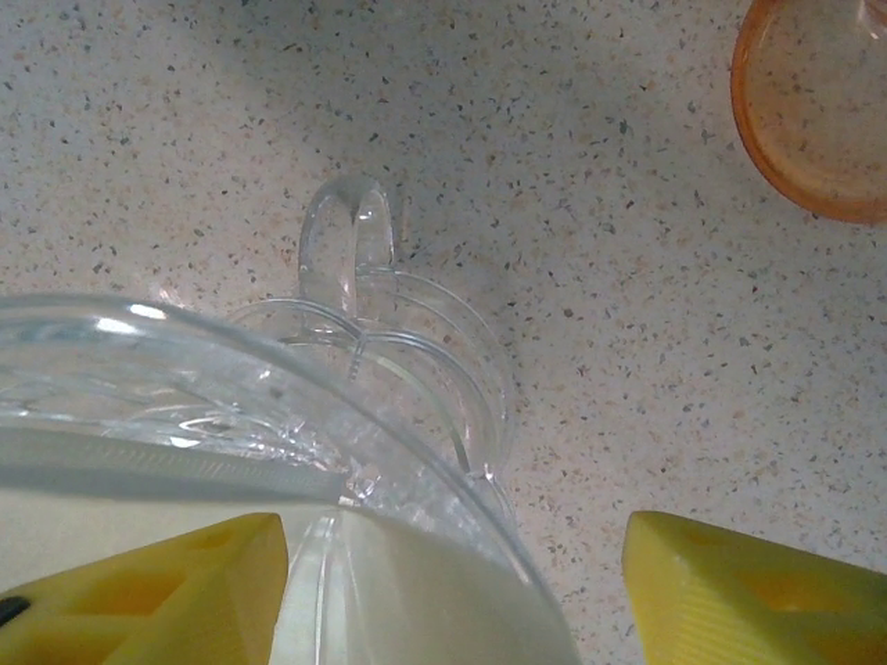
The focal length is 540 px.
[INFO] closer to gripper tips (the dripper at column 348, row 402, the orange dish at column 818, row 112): The dripper.
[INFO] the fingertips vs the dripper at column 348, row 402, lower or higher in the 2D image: Lower.
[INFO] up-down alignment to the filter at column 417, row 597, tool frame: Down 12.5 cm.
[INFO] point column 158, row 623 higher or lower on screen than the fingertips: Lower.
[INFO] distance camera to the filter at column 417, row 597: 22.5 cm.
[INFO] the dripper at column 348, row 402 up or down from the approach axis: Down.
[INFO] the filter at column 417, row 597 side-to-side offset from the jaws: Left 1.3 cm.
